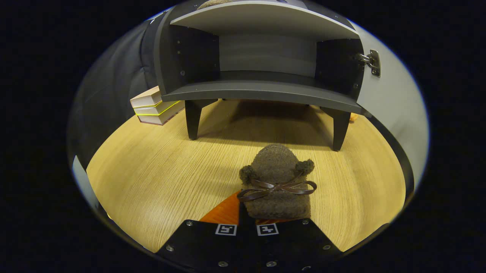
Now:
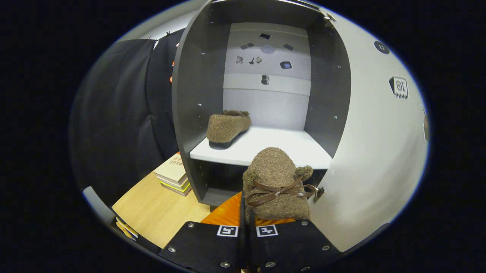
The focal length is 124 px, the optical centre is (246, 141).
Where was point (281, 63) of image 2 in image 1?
out of view
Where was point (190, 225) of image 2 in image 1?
on the gripper
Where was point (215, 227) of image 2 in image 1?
on the gripper
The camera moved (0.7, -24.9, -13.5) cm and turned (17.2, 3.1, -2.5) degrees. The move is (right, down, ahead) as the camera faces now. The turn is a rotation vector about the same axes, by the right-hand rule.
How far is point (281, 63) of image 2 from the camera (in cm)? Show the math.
Same point in image 1: out of view, so can't triangulate
Depth ≈ 37.3 cm
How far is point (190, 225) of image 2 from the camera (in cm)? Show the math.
Same point in image 1: it moves with the camera, so can't triangulate
Depth ≈ 6.2 cm
